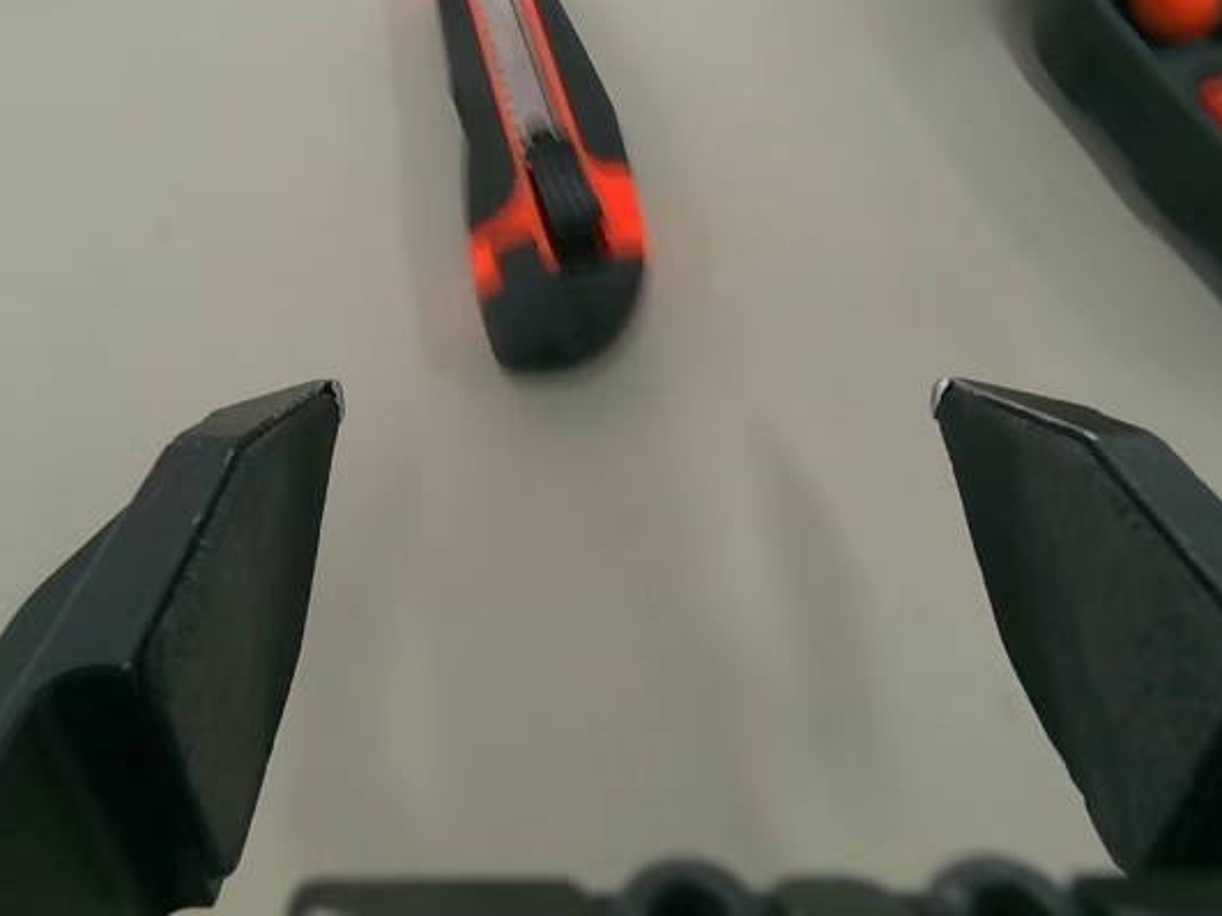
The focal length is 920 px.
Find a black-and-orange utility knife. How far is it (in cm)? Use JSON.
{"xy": [555, 219], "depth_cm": 18.9}
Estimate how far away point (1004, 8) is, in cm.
24.4
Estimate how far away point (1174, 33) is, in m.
0.22
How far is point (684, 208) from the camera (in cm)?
21.2
